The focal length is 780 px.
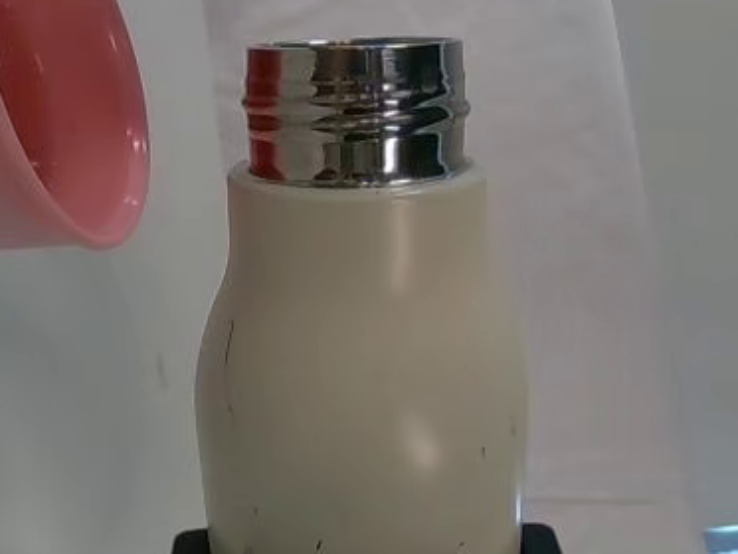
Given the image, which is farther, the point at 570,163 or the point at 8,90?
the point at 570,163

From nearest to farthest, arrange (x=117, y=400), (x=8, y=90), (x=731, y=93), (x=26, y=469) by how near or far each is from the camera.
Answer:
(x=8, y=90) < (x=26, y=469) < (x=117, y=400) < (x=731, y=93)

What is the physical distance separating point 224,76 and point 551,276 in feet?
1.019

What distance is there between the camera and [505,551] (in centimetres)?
14.6

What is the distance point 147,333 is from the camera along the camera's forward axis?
1.249 ft

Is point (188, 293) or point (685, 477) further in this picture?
point (685, 477)

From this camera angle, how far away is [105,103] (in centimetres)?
17.9

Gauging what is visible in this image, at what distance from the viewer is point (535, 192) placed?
616 millimetres

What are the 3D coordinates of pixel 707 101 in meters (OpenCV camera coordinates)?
(0.341, -0.177, 0.807)

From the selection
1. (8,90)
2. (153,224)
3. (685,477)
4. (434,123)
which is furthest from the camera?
(685,477)

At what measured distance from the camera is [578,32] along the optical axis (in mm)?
630

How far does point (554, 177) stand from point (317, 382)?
52.3 centimetres

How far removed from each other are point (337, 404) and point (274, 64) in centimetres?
5.5

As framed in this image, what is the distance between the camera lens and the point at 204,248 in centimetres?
50.6

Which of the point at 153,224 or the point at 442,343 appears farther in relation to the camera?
the point at 153,224

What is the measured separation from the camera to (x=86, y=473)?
0.292 m

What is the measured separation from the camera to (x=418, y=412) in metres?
0.126

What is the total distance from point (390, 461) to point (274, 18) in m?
0.584

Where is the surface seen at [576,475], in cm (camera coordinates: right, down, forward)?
(15.5, 15.0, 58.7)

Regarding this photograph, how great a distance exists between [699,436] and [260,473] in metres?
0.778

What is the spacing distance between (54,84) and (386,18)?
502mm

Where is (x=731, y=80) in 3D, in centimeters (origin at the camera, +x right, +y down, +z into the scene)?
(36.3, -19.8, 80.3)

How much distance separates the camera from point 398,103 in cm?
12.0
